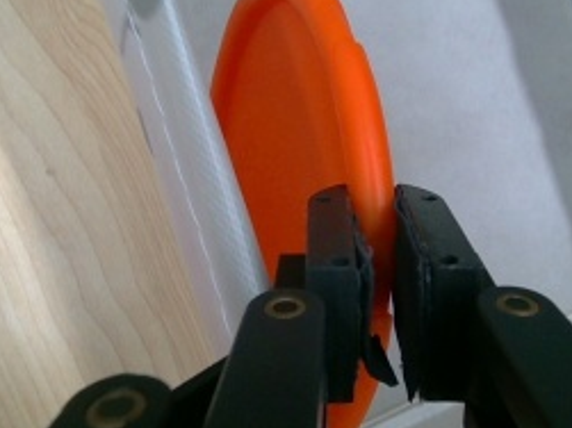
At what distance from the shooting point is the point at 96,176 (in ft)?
0.865

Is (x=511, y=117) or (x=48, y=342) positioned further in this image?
(x=511, y=117)

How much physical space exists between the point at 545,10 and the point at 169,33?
0.306m

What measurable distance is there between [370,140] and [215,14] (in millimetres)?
198

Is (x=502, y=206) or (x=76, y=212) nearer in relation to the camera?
(x=76, y=212)

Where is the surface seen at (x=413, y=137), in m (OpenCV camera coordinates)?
(0.077, -0.046, 0.291)

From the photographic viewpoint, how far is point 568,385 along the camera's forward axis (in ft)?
0.174

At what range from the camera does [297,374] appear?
2.35 inches

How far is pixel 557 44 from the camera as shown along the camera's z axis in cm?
30.2

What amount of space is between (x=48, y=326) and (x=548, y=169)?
1.001 ft

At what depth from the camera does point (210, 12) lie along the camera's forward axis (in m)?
0.268

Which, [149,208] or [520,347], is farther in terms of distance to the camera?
[149,208]

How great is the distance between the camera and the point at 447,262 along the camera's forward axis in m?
0.078

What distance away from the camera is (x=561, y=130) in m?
0.306

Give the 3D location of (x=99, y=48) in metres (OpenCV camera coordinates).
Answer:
(-0.096, -0.085, 0.260)

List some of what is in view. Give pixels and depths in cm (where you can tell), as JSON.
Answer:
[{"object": "orange plate", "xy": [306, 124]}, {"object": "white fabric bin", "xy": [554, 64], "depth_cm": 30.3}]

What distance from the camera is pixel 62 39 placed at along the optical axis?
0.257 metres

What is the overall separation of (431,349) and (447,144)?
23.8 cm
